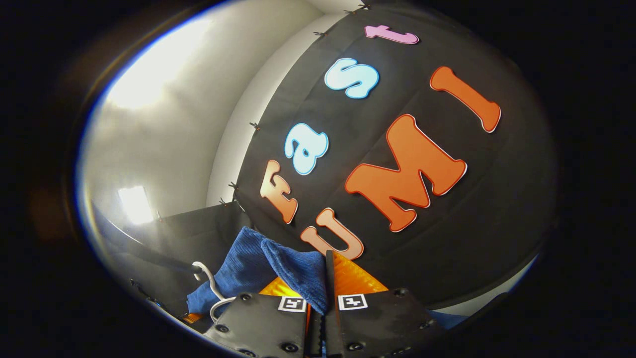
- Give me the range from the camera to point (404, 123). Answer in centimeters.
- The depth is 47 centimeters.
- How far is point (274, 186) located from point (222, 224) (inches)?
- 25 inches
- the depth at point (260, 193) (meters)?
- Roughly 0.96 meters from the viewpoint.
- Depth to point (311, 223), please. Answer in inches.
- Roughly 30 inches.
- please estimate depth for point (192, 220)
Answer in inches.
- 34 inches or so.
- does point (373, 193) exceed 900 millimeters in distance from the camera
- no
